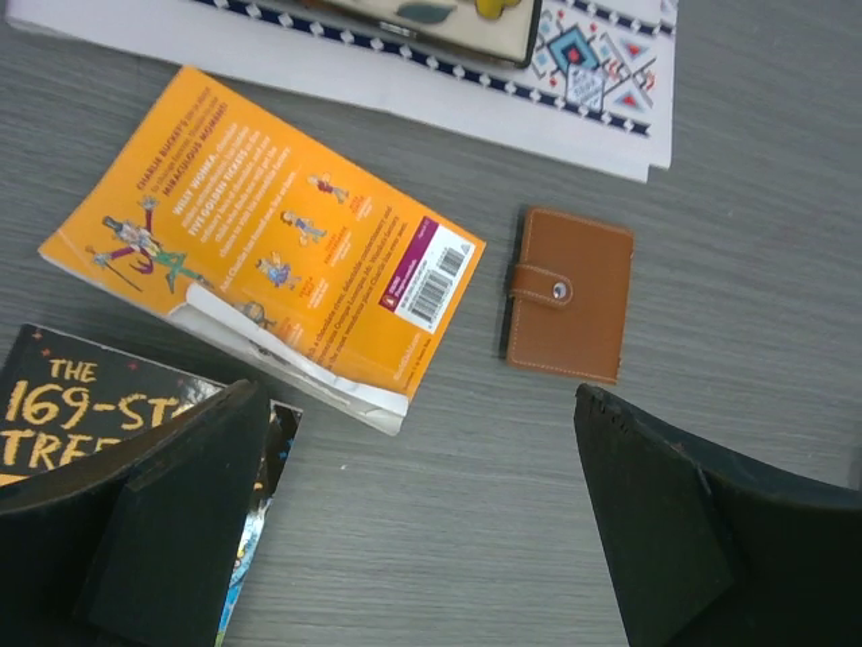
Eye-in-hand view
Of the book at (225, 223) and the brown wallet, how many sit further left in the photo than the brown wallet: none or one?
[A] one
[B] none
[A] one
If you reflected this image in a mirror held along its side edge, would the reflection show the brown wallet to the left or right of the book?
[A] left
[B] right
[A] left
